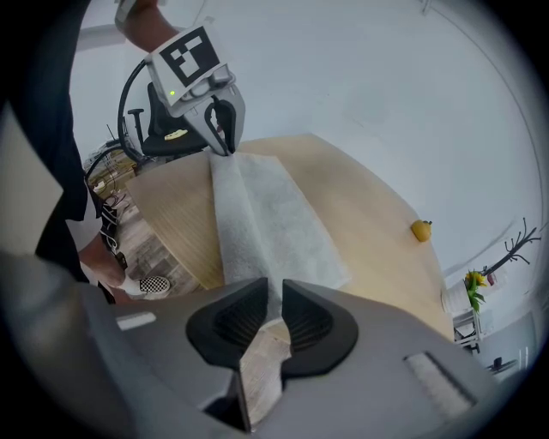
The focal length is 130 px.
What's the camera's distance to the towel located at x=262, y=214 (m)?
0.175 m, roughly.
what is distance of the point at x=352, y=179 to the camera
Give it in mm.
Roughly 445 mm from the viewpoint.
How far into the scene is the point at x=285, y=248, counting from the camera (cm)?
The depth is 15.3 cm.
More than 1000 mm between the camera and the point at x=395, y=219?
Nope
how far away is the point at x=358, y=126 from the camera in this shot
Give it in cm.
The depth is 64.9 cm.
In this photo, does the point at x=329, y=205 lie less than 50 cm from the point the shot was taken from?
Yep
